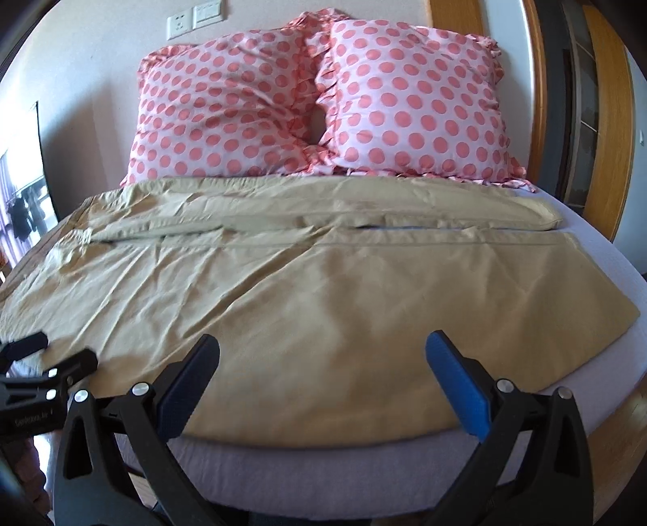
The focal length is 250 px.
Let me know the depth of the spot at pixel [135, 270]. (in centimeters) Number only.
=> 20.9
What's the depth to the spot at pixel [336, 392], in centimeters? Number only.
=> 11.1
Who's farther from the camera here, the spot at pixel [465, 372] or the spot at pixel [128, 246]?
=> spot at pixel [128, 246]
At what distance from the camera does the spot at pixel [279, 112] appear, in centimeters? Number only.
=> 45.6
